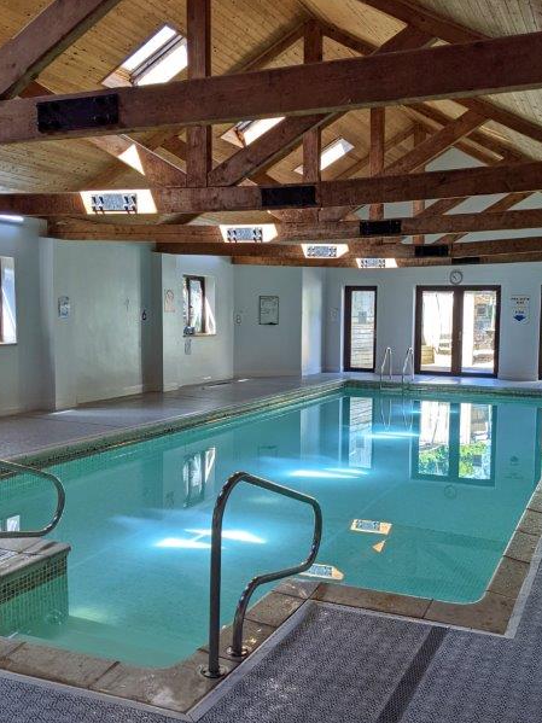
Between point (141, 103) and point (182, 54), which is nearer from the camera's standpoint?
point (141, 103)

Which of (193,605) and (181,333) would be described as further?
(181,333)

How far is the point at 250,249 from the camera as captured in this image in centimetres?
1126

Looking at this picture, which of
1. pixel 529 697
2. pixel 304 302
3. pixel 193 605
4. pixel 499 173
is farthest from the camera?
pixel 304 302

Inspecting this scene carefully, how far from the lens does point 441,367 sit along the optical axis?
593 inches

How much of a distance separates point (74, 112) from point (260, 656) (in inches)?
112

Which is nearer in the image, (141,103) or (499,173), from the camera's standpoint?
(141,103)

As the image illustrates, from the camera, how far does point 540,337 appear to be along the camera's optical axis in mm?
13962

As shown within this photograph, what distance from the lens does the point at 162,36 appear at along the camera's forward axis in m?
7.29

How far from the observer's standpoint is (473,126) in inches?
318

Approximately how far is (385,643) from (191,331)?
33.8 ft

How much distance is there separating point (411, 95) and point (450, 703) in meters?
2.42

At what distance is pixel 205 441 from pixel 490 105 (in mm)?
5194

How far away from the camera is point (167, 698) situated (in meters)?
2.38

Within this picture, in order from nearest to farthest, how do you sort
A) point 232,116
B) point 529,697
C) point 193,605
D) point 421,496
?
1. point 529,697
2. point 232,116
3. point 193,605
4. point 421,496

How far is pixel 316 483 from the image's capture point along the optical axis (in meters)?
6.95

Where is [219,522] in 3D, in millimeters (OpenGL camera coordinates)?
(-187, -581, -2488)

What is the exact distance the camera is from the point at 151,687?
246 cm

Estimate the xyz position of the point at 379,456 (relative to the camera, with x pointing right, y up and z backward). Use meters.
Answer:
(1.31, -1.15, -8.22)

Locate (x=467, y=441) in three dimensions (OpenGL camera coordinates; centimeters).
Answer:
(266, -108, -917)

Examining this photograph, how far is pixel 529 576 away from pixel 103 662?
2.21 meters

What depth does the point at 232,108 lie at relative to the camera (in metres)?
3.38

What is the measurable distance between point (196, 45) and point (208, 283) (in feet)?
27.7
